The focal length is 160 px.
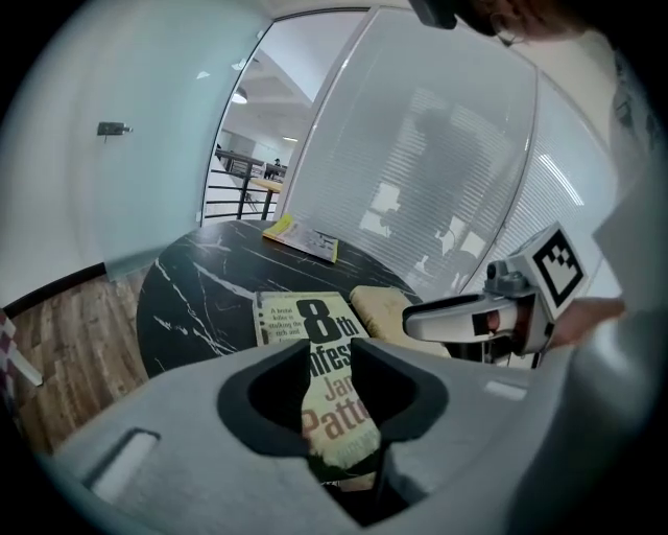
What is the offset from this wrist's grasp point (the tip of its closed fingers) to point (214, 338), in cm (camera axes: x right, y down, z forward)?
(-17.1, 4.7, 6.3)

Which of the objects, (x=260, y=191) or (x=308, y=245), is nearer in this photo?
(x=308, y=245)

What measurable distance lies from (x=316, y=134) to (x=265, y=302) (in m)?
0.868

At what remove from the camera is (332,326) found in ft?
0.786

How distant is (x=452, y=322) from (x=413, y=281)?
0.699 meters

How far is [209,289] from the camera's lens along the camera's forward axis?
233 millimetres

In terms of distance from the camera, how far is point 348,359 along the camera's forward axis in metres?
0.197

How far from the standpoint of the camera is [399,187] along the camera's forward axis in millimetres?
650

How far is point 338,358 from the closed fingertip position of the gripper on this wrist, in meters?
0.111

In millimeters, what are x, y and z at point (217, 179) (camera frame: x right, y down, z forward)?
(-1328, -979, 1422)

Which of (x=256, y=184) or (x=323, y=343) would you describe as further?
(x=256, y=184)

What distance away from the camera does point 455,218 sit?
60.4 centimetres

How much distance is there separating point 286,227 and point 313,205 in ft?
0.952

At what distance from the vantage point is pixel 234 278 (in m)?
0.284

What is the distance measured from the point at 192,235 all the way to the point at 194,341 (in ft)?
1.039

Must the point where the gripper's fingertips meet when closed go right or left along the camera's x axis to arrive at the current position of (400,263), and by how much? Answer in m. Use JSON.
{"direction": "right", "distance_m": 0.321}

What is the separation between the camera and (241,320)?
21.7 cm

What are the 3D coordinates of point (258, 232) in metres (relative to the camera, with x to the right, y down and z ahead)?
(-0.257, -0.110, 0.498)

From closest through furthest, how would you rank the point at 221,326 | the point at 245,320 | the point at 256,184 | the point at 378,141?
the point at 221,326 < the point at 245,320 < the point at 378,141 < the point at 256,184

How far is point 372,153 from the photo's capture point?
63.8 cm

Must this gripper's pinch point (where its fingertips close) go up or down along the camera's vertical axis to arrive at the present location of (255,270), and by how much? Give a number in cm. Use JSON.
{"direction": "up", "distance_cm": 4.1}

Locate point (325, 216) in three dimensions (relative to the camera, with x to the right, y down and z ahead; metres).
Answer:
(-0.047, -0.253, 0.805)

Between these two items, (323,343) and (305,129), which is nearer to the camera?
(323,343)

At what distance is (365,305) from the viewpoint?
324 millimetres

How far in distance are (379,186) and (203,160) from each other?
1.392m

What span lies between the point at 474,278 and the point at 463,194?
0.413 meters

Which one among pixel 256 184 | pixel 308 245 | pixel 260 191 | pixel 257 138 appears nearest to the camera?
pixel 308 245
